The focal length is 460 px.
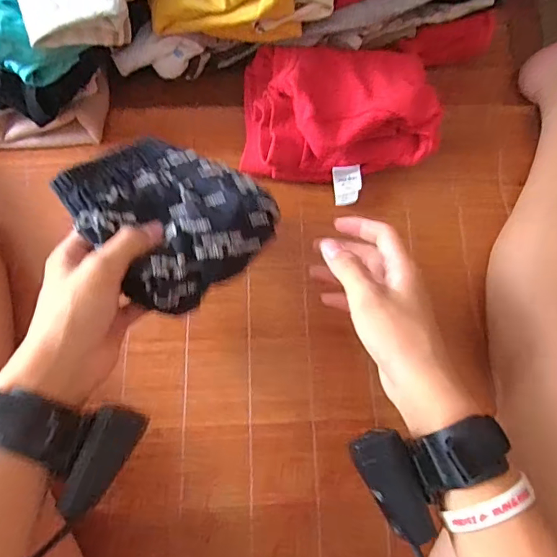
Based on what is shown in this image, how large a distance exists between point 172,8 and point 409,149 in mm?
278

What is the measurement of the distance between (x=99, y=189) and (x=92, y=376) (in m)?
0.138

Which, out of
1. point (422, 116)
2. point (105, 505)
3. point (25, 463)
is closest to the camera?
point (25, 463)

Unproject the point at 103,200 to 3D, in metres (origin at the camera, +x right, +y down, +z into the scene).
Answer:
(-0.131, -0.059, 0.345)

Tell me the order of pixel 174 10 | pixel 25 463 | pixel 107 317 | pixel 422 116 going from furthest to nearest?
pixel 422 116, pixel 174 10, pixel 107 317, pixel 25 463

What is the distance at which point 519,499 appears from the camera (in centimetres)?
27.1

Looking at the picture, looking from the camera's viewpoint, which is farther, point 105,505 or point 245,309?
point 245,309

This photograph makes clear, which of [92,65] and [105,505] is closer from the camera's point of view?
[105,505]

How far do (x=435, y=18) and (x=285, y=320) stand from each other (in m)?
0.382

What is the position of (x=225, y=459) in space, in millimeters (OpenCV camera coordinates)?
(-48, 164, 418)

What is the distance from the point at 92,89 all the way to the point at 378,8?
32.1 centimetres

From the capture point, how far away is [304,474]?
416mm

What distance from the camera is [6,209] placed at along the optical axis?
52.5cm

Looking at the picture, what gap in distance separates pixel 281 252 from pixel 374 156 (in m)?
0.148

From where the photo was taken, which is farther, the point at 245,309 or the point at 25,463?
the point at 245,309

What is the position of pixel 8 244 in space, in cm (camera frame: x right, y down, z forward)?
(-31.1, -4.0, 53.0)

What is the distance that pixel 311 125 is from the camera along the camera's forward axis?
462 mm

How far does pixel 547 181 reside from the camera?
485mm

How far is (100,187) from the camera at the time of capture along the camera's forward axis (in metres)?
0.349

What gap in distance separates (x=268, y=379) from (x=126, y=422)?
6.60 inches

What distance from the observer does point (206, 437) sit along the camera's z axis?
42.3 cm

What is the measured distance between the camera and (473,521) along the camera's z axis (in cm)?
27.7

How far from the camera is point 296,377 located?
0.449 meters
